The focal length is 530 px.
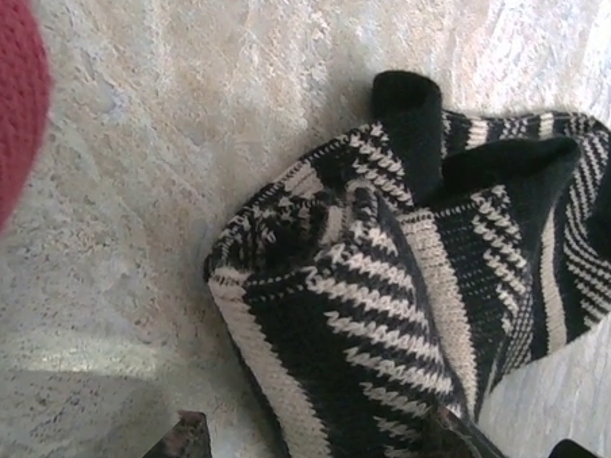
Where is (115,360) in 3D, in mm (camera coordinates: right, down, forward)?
(-33, 23, 91)

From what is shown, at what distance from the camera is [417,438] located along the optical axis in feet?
0.324

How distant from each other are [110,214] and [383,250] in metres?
0.047

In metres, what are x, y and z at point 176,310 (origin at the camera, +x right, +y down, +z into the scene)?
(-0.024, 0.015, 0.099)

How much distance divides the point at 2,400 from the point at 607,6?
27.3 cm

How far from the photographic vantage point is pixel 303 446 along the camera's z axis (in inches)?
4.05

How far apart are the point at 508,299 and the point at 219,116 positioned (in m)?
0.077

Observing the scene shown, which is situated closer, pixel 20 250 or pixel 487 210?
pixel 20 250

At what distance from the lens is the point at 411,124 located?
114 millimetres

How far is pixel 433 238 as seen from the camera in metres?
0.117

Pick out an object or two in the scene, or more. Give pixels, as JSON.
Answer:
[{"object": "striped sock", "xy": [421, 281]}]

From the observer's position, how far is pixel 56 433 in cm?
8.5

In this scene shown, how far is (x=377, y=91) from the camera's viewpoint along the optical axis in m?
0.130

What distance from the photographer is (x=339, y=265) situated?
0.278ft

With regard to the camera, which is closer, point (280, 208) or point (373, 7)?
point (280, 208)

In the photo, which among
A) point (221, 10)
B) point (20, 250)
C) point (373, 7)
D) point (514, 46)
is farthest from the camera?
point (514, 46)

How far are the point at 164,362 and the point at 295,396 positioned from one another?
25 mm

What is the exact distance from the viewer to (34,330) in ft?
0.270
